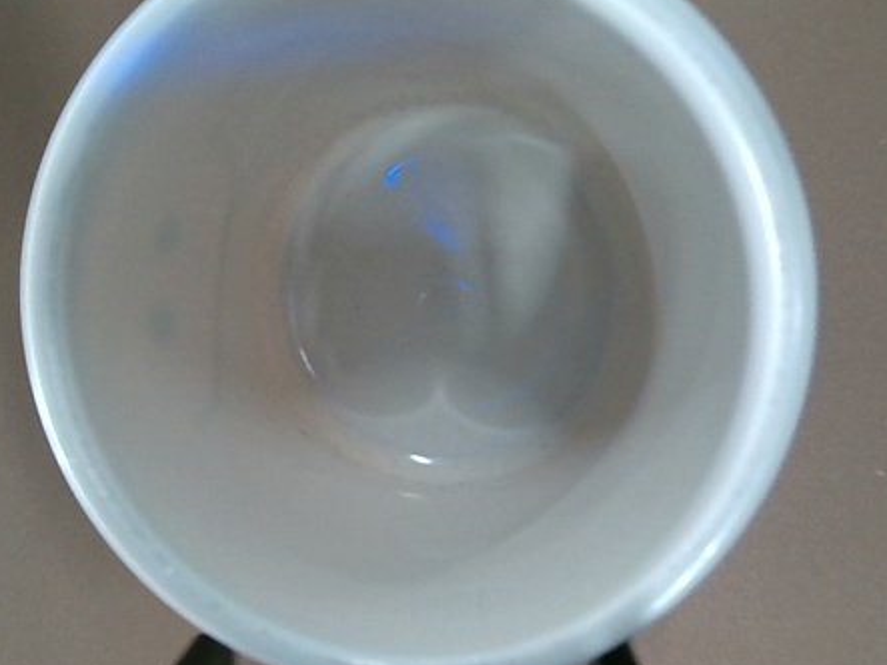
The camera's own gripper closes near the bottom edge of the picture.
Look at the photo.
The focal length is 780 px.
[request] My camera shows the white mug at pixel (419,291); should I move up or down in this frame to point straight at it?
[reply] Go up to aim at the white mug at pixel (419,291).
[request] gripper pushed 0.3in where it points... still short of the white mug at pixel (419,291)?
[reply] yes
